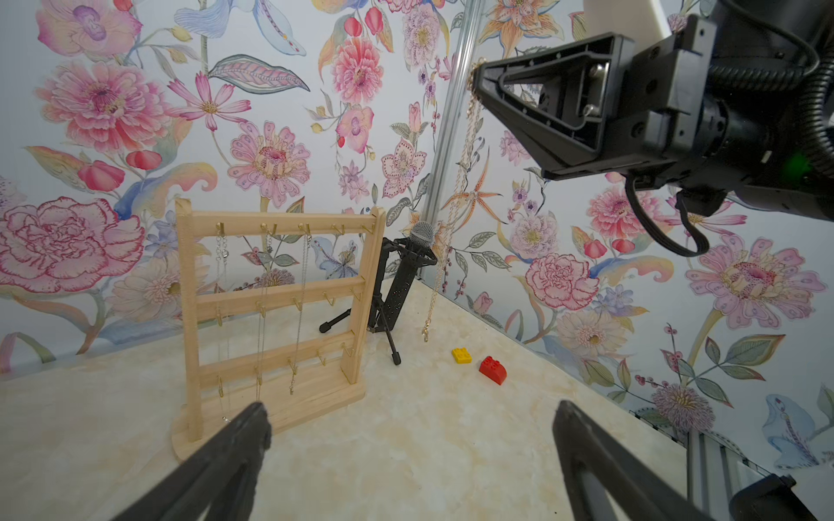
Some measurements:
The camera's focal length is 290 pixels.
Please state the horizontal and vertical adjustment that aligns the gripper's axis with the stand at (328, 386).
Go 13.4 cm left and 29.7 cm down.
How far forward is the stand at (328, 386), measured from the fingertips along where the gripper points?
Around 26.3 cm to go.
